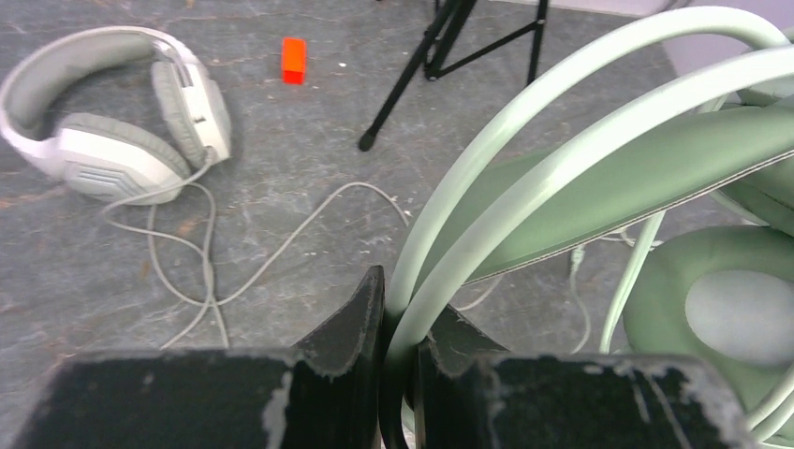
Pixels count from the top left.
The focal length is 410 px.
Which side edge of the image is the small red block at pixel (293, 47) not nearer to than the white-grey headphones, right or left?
left
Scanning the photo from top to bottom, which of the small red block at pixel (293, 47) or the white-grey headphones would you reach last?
the white-grey headphones
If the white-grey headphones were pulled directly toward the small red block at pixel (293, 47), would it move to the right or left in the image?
right
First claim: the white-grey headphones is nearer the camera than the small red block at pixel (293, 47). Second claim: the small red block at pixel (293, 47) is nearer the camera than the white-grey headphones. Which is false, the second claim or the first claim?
the second claim
